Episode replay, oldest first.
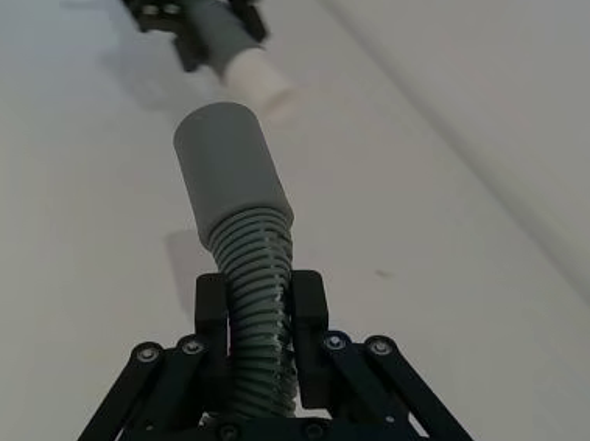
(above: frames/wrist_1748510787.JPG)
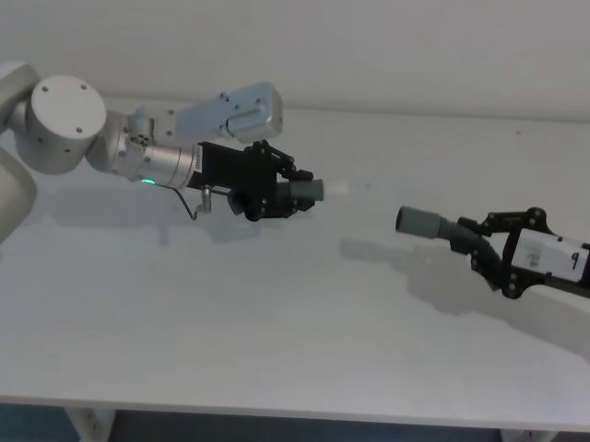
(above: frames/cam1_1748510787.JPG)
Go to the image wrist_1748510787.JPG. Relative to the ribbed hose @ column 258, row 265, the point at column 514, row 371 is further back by 18.1cm.
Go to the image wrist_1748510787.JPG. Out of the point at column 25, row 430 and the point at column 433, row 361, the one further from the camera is the point at column 433, row 361.
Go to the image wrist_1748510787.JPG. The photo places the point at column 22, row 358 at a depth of 23.2cm.
